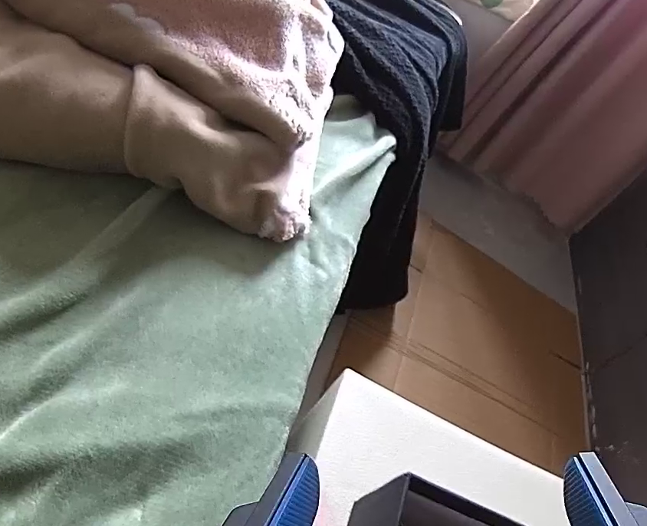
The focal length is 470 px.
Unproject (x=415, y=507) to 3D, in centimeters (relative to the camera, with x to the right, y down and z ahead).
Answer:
(4.3, 12.3, 21.3)

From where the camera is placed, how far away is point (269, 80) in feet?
1.115

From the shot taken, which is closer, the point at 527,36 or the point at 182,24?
the point at 182,24

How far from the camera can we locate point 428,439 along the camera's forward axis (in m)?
0.285

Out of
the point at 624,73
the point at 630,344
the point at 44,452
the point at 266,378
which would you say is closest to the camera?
the point at 44,452

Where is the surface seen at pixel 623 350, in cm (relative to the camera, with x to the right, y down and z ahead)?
(77.7, 21.3, 103.7)

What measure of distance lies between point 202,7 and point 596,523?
0.379m

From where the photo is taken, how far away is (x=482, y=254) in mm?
1287

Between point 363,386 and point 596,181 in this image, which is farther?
point 596,181

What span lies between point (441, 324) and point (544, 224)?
802 mm

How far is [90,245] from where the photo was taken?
26.5 centimetres

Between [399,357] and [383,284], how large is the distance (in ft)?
0.526

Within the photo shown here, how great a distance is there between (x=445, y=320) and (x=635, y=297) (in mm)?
579

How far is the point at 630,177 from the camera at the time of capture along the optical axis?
1.334 m

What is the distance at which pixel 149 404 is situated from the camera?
23.0 centimetres

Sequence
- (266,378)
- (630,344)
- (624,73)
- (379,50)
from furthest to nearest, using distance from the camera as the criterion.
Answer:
(624,73), (630,344), (379,50), (266,378)

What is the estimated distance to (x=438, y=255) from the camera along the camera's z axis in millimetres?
1194

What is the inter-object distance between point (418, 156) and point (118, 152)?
1.368ft

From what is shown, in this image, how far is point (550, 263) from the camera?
1.435m

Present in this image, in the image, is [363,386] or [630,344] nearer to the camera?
[363,386]

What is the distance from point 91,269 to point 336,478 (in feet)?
0.616

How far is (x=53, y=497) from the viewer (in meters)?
0.176

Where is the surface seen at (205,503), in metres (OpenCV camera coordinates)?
(-0.065, 0.116, 0.212)
